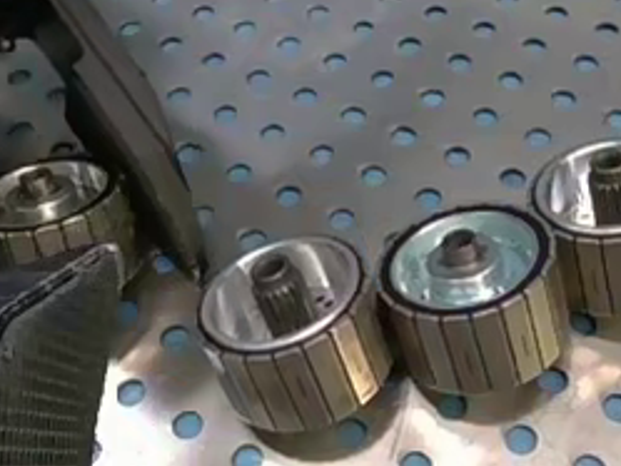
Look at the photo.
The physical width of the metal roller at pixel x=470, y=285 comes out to 0.034 m.
